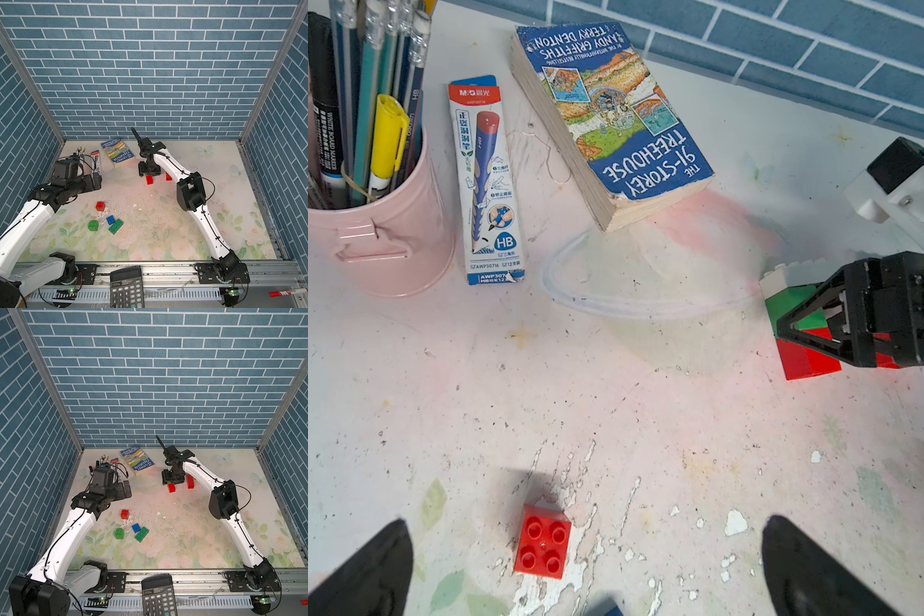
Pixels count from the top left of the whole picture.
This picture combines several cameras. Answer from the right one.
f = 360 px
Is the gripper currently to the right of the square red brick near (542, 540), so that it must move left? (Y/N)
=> Y
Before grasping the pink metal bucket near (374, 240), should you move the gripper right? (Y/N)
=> N
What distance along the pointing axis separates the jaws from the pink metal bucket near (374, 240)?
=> 14 cm
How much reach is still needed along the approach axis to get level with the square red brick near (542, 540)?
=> 8 cm
